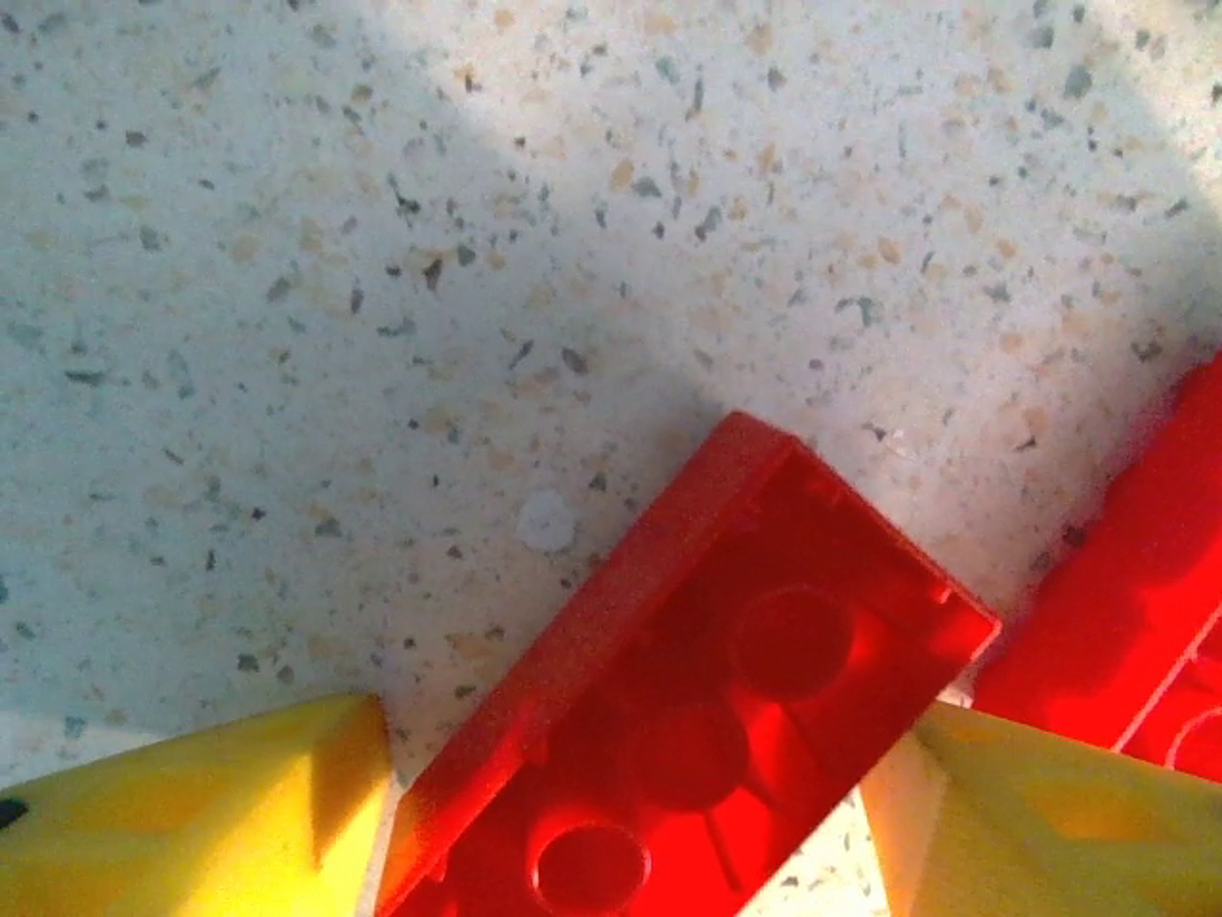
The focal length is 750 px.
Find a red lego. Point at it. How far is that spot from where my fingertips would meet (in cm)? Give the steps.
Where the fingertips would meet: pixel (621, 730), depth ≈ 9.3 cm
Red lego: pixel (766, 635), depth ≈ 7.5 cm
Forward = object depth − fingertip depth = 7.5 − 9.3 = -1.8 cm
Right of the fingertips ≈ 1.5 cm
Down from the fingertips ≈ -1.6 cm
Total distance = √(forward² + right² + down²) = √((-1.8)² + 1.5² + (-1.6)²) = 2.8 cm
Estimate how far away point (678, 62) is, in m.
0.08
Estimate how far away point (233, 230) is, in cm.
8.0
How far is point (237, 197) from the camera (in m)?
0.08
